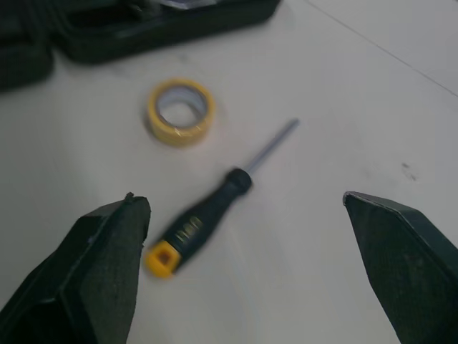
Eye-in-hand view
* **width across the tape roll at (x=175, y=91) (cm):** 4.3
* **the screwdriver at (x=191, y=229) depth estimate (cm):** 15.8
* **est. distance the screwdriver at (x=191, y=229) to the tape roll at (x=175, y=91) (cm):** 9.9
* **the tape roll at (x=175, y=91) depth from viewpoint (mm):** 198
